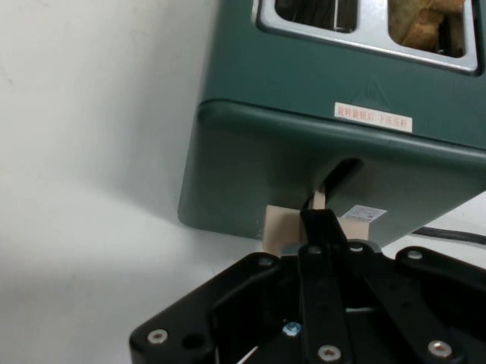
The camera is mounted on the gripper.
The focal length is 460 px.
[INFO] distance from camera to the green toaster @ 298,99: 0.170 m
